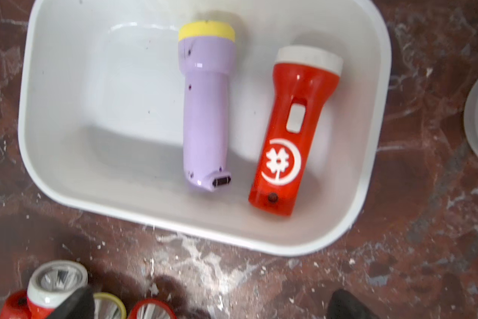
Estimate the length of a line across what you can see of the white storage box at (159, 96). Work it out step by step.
True size ≈ 24.7 cm
Endpoints: (22, 79), (380, 125)
Size in the image = sqrt((380 - 22)^2 + (125 - 79)^2) = 361 px
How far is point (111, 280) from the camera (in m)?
0.258
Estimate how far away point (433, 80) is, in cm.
20.6
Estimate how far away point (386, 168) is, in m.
0.214
